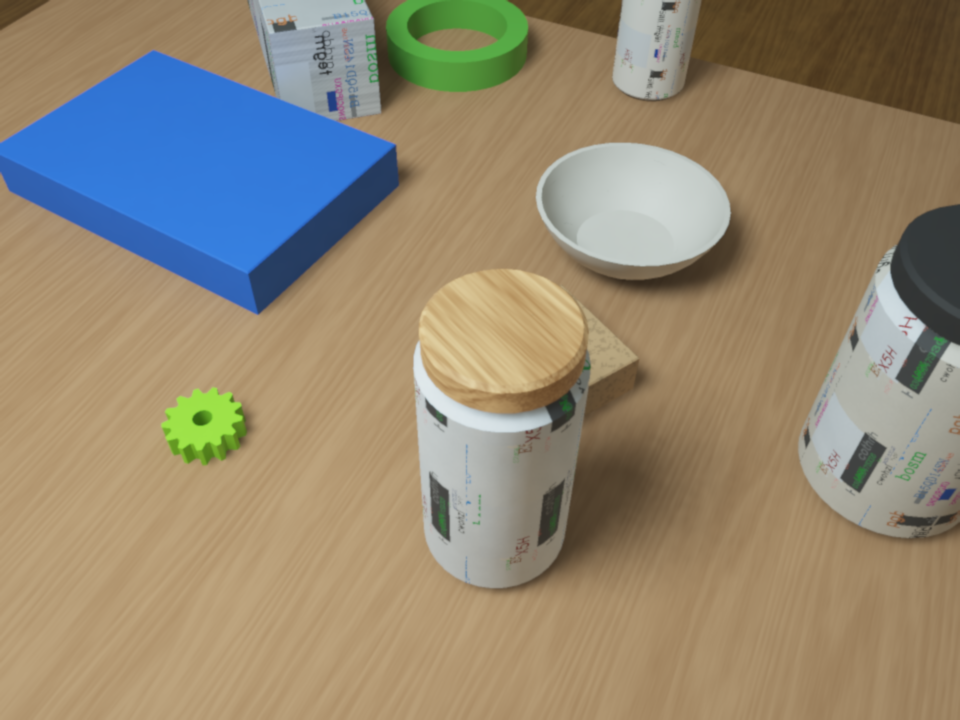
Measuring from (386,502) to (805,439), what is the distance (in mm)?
205

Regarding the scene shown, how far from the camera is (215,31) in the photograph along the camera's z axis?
28.31 inches

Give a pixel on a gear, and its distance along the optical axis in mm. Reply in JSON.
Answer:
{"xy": [204, 426], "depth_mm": 445}

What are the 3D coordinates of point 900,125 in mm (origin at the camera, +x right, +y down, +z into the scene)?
(300, -167, 645)

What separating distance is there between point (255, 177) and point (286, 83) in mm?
99

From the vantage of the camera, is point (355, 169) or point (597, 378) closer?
point (597, 378)

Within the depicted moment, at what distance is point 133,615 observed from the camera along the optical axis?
394mm

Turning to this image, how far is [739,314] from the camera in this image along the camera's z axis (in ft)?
1.702

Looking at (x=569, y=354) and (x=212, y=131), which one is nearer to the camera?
(x=569, y=354)

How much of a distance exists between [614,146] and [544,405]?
30.1 cm

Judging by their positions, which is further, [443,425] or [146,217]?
[146,217]

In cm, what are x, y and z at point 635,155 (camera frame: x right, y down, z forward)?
(9.7, -12.8, 56.7)

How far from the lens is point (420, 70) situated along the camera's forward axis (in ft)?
2.167

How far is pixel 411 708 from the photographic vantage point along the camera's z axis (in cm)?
36.9

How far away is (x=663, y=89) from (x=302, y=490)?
1.308ft

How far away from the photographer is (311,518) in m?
0.427

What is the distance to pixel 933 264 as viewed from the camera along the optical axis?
1.128ft

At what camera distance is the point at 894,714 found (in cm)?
36.9
